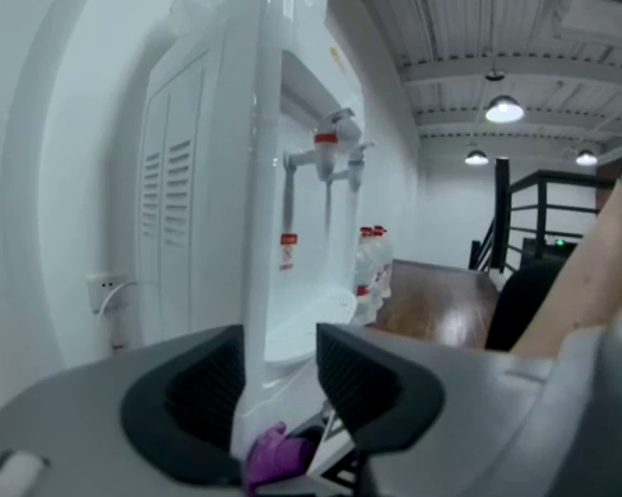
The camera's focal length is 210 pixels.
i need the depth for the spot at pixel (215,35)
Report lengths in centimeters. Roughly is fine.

14cm

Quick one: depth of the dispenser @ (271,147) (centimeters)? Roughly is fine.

15cm

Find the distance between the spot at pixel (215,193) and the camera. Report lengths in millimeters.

162mm

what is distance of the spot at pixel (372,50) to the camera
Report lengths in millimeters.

1646mm

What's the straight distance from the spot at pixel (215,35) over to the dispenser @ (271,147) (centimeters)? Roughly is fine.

16cm

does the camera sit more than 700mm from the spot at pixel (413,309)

yes

